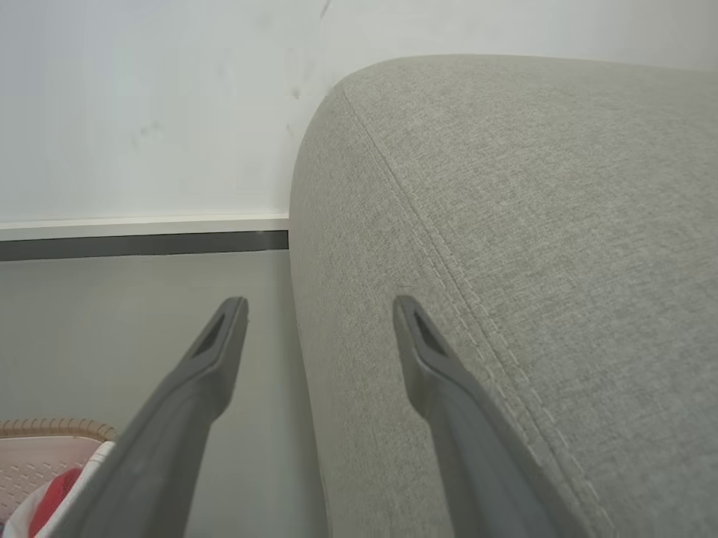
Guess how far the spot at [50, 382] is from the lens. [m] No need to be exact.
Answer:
About 0.38 m.
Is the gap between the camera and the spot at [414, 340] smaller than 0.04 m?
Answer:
No.
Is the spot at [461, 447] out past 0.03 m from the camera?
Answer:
Yes.
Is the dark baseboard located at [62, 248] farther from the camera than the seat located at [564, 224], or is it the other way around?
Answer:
The dark baseboard.
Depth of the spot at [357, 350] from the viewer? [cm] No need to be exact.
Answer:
About 17 cm.
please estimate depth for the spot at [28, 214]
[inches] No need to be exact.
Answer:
About 19 in.
